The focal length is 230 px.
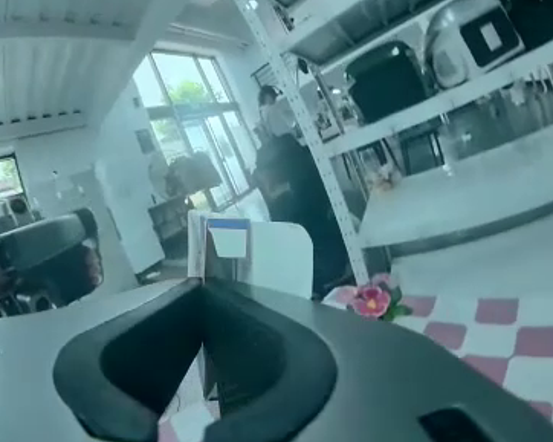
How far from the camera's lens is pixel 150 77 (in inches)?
147.69

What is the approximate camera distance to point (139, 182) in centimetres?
317.7

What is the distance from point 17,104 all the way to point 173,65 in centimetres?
382.2

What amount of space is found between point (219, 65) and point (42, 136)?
500.8 cm

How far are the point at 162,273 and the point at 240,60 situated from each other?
18.854 feet

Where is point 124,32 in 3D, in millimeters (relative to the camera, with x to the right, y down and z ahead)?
(-1389, -1775, 1405)

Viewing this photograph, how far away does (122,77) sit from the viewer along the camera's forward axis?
190.0 cm

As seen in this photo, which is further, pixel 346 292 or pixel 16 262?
pixel 346 292

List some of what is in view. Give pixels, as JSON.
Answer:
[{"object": "package", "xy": [243, 256]}]

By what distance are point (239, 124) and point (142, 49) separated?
14.297 feet

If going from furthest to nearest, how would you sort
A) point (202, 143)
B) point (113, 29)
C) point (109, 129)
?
point (202, 143) > point (109, 129) > point (113, 29)

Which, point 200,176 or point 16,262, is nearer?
point 16,262

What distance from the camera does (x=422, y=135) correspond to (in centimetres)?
205.6

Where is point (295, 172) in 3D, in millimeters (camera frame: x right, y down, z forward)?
(128, -307, 1490)

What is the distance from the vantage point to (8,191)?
1804 mm

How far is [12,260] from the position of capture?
0.12 metres

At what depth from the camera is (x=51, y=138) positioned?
7.050 ft

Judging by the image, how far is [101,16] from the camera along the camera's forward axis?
3.683ft
